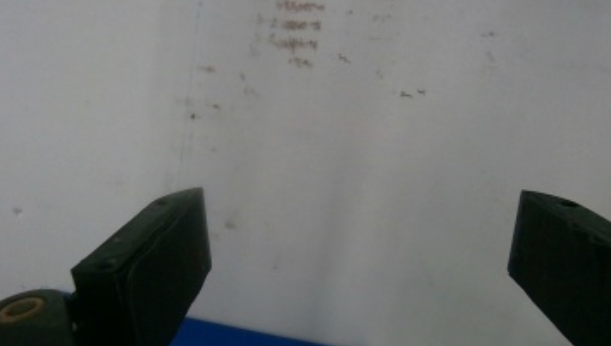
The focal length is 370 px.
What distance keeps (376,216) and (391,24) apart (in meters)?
0.12

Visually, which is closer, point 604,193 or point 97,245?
point 604,193

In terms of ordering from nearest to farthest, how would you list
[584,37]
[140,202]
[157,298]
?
[157,298] < [584,37] < [140,202]

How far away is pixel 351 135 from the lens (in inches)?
9.41

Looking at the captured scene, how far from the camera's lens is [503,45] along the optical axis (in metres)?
0.22

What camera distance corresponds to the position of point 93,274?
62 millimetres

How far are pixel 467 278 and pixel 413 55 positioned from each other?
150 mm

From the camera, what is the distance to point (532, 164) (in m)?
0.23

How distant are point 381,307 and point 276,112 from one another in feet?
0.49

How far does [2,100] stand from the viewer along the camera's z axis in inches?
10.32

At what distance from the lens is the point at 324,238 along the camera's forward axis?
252mm

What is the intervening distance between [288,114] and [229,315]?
0.15 metres

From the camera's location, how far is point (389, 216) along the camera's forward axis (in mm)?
245

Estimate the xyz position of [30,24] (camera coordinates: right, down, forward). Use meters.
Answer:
(-0.178, -0.096, 0.251)

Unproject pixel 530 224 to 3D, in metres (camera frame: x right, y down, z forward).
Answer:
(0.053, 0.012, 0.085)

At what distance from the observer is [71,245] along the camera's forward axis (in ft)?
0.90

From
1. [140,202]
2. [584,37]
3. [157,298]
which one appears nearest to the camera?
[157,298]

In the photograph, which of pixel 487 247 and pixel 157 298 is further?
pixel 487 247

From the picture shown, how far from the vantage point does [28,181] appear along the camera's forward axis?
270 millimetres

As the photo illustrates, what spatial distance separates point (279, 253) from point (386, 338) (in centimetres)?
9.7

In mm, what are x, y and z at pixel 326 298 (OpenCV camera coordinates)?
(15, 88, 258)

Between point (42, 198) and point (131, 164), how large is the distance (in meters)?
0.07
